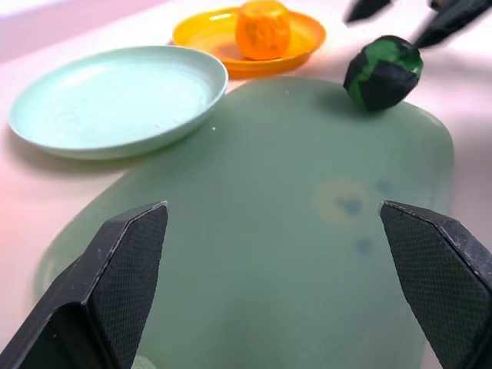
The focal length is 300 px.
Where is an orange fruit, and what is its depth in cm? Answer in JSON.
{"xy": [262, 27], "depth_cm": 33.1}
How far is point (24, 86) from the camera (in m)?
0.32
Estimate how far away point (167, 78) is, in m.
0.32
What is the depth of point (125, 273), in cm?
7.0
